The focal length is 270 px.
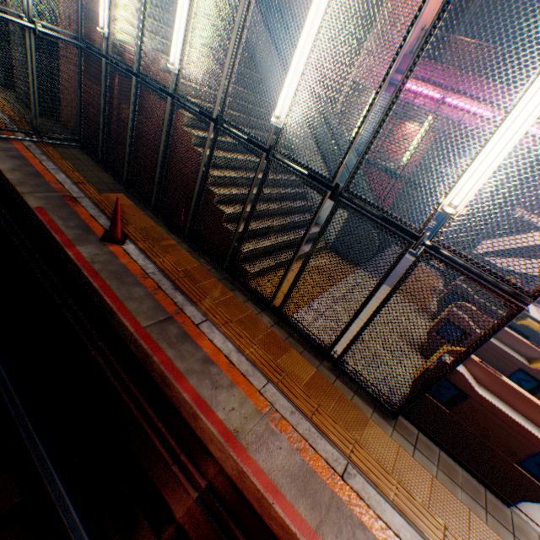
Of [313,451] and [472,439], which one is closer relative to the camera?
[313,451]

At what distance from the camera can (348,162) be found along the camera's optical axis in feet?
37.5

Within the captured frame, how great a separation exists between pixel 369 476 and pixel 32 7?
10.8 meters

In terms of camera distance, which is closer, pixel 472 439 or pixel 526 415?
pixel 526 415

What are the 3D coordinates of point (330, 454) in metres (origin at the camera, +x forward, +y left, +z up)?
(3.38, -0.76, -2.31)

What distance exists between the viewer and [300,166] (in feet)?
13.2

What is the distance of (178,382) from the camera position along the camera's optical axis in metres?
3.40

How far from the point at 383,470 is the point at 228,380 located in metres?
2.30

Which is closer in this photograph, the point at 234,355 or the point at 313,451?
the point at 313,451

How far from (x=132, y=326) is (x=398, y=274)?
835 cm

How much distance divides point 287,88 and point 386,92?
13.6 metres

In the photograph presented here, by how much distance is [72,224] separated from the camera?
507 centimetres

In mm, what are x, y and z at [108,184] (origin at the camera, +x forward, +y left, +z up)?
(6754, 4042, 2142)

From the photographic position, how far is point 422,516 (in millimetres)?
3186

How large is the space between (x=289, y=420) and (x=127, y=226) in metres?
4.79

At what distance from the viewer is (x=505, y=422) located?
3.50m

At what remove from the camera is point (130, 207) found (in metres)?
6.24

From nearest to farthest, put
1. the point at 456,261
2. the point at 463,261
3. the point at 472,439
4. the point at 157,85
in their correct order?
the point at 463,261
the point at 456,261
the point at 472,439
the point at 157,85

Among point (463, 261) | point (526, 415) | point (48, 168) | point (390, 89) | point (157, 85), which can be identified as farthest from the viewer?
point (390, 89)

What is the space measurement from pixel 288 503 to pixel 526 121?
4.41 meters

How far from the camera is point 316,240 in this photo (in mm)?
4148

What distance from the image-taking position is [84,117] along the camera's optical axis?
7348 millimetres

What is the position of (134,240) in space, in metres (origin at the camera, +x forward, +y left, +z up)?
(5.31, 2.66, 0.57)
